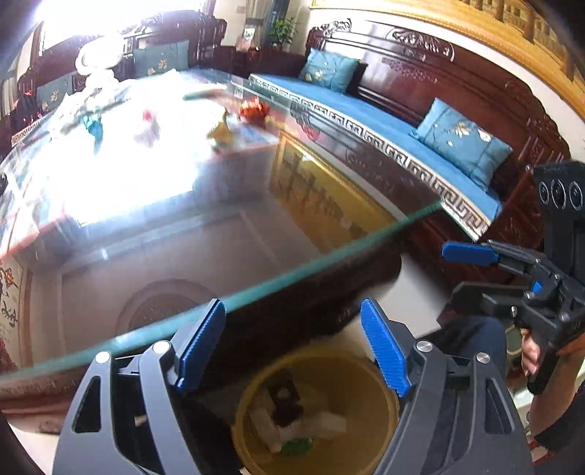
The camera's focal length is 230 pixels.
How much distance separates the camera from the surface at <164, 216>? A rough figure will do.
Roughly 17 centimetres from the viewpoint.
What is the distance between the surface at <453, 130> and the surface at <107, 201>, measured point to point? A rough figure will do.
Approximately 125 centimetres.
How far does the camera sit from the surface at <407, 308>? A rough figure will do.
Somewhere near 75 centimetres.
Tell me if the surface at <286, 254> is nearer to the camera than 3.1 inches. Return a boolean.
False
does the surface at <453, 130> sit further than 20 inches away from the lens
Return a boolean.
True
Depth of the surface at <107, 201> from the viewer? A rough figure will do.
I'd say 16 centimetres.
